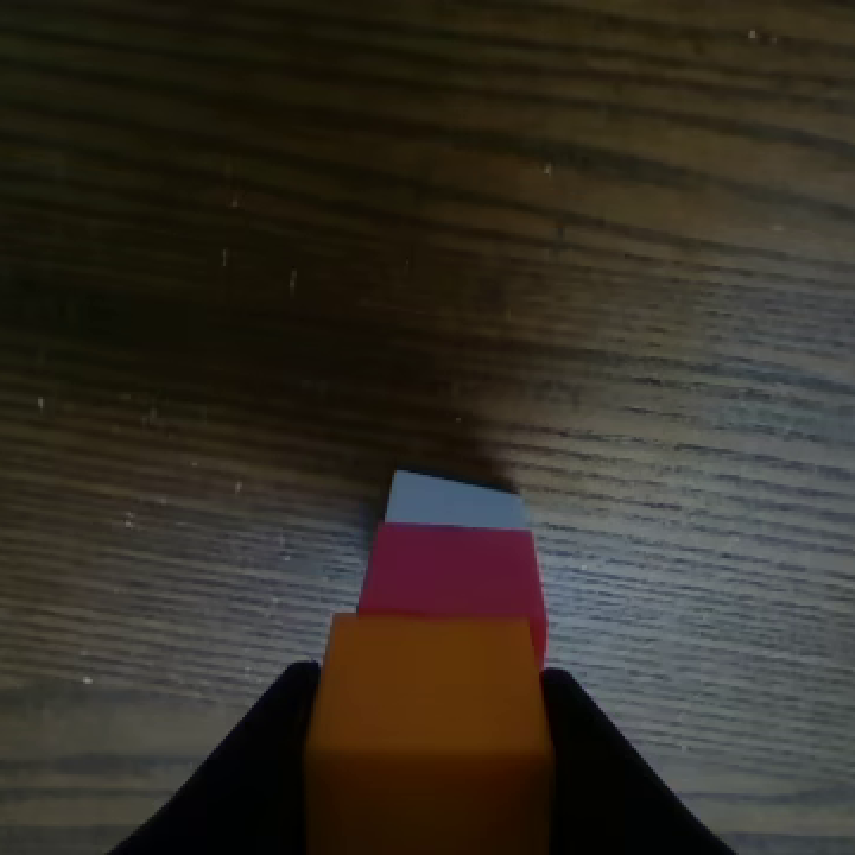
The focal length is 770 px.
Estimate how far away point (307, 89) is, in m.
0.133
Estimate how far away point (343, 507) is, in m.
0.156
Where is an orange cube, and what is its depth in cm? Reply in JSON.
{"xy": [426, 761], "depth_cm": 8.0}
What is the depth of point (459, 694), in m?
0.088
